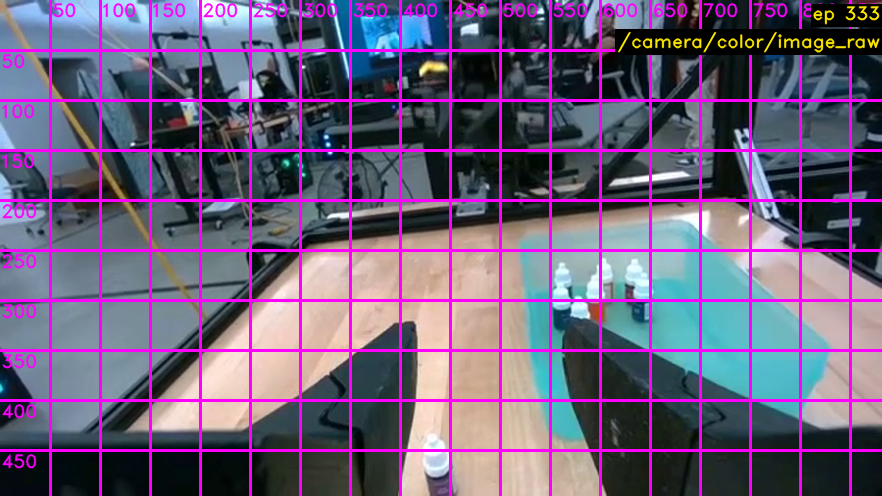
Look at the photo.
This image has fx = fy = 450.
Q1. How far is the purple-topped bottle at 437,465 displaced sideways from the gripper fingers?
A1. left by 0.6 inches

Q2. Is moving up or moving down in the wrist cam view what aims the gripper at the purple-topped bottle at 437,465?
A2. down

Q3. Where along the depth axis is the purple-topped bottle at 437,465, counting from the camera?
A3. around 11.0 inches

